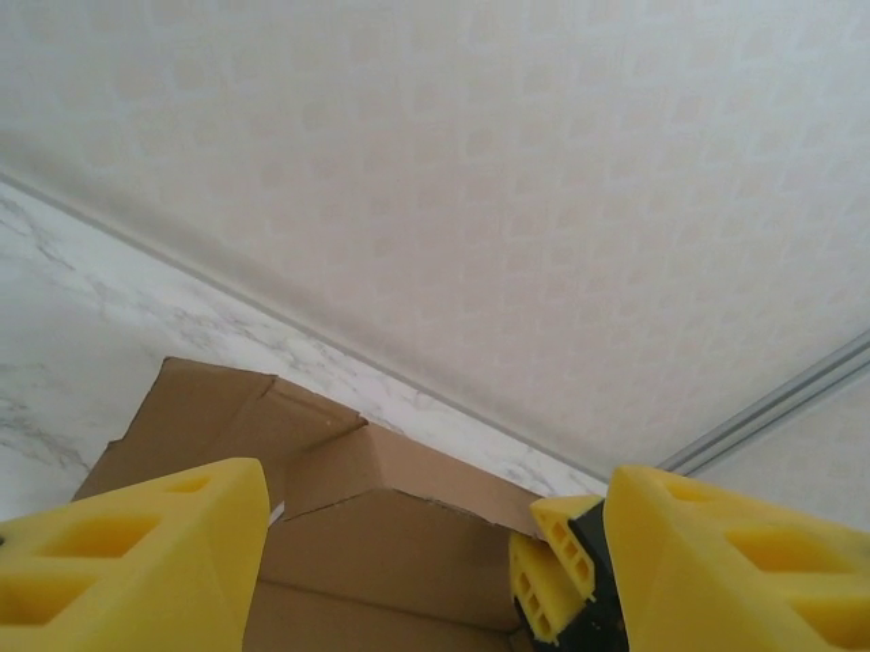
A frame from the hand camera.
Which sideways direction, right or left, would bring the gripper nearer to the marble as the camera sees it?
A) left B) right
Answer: A
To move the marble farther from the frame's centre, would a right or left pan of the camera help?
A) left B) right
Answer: B
